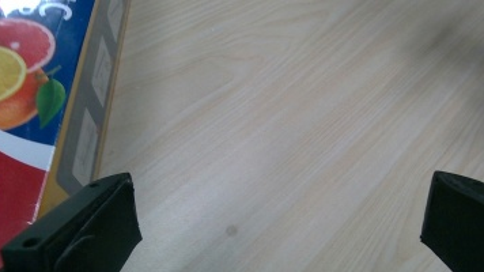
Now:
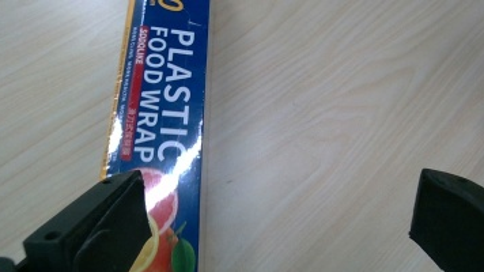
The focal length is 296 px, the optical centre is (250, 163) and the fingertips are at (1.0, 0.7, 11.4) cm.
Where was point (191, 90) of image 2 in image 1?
out of view
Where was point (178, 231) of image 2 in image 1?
[50, 73]
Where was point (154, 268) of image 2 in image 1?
[14, 100]
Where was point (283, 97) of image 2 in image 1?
[201, 24]
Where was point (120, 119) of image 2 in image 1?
out of view
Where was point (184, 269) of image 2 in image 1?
[50, 104]
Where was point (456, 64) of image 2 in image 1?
[367, 11]
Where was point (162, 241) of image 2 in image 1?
[29, 79]
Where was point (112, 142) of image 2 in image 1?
out of view
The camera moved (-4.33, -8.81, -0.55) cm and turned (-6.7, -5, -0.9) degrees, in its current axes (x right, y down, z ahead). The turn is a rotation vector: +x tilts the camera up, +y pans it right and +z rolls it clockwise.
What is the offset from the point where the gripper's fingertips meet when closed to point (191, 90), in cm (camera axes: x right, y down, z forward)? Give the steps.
In image 1: out of view, so can't triangulate
Depth ≈ 16.3 cm
Right of the camera = (x − centre x) × depth ÷ focal length = (191 − 250) × 16.3 ÷ 296 = -3.2 cm
Down from the camera = (y − centre y) × depth ÷ focal length = (90 − 163) × 16.3 ÷ 296 = -4.0 cm
From the fingertips = (right, down, depth) − fingertips = (-3.2, -4.0, 16.3) − (1.0, 0.7, 11.4) = (-4.2, -4.7, 4.9) cm
Is that point where the fingertips would close? no
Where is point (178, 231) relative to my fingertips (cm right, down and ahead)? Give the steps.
In image 1: (50, 73)
Lens distortion: small
With the camera's turn undone = (50, 73) rotated by (6.7, 5, 0.9) degrees = (80, 37)
Parallax in y = 37 − 231 = -194 px
Pixels from centre = 37 − 163 = -126 px
Depth = (focal length × move down − pixels from centre × move ahead) ÷ parallax = (296 × (-8.81) − (-126) × (-0.55)) ÷ (-194) = (-2607.76 − 69.3) ÷ (-194) = -2677.06 ÷ (-194) = 13.8 cm
Right of the camera = (x − centre x) × depth ÷ focal length = (178 − 250) × 13.8 ÷ 296 = -3.4 cm
Down from the camera = (y − centre y) × depth ÷ focal length = (231 − 163) × 13.8 ÷ 296 = 3.2 cm
From the fingertips = (right, down, depth) − fingertips = (-3.4, 3.2, 13.8) − (1.0, 0.7, 11.4) = (-4.4, 2.5, 2.4) cm
Is that point where the fingertips would close? no
